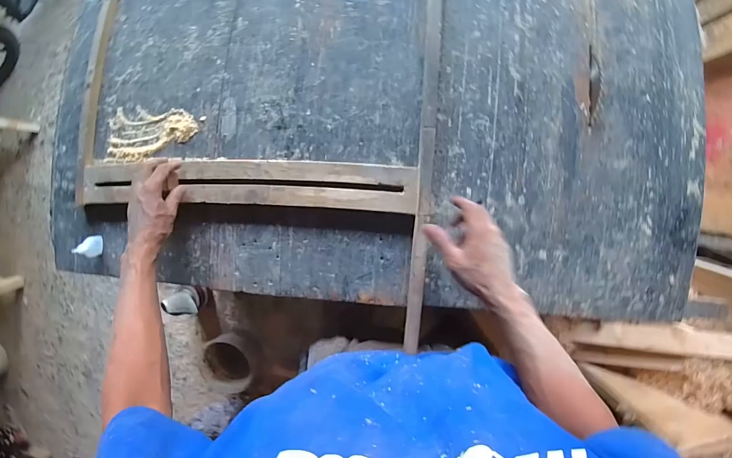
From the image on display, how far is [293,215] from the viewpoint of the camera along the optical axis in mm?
620

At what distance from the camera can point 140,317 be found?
0.420m

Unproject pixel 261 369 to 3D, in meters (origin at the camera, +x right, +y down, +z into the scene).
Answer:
(-0.381, 0.497, 1.352)

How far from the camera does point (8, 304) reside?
1.450 meters

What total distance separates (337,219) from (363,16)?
0.341 m

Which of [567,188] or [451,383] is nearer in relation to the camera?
[451,383]

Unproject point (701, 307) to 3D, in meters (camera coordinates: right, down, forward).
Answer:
(0.746, 0.145, 0.648)

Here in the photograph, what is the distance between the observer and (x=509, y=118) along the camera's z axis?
23.92 inches

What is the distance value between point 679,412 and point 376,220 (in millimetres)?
1131

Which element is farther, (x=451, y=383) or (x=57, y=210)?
(x=57, y=210)

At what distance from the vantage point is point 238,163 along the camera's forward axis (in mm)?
606

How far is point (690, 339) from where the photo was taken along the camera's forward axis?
989 millimetres

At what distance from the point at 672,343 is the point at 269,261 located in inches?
51.46

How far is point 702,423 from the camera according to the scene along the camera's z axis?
76.2 cm

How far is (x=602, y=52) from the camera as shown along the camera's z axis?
58.8 cm

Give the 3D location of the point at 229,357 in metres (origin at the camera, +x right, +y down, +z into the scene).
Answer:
(-0.487, 0.441, 1.304)

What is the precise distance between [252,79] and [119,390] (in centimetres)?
49.6

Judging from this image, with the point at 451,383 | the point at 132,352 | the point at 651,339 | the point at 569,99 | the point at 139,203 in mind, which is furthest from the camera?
the point at 651,339

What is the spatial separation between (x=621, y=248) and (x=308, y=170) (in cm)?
55.4

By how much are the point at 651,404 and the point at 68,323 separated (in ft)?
7.749

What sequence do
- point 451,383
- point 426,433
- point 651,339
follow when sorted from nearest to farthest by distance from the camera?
1. point 426,433
2. point 451,383
3. point 651,339

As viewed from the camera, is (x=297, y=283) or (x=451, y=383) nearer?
(x=451, y=383)

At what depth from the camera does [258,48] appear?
60.6cm
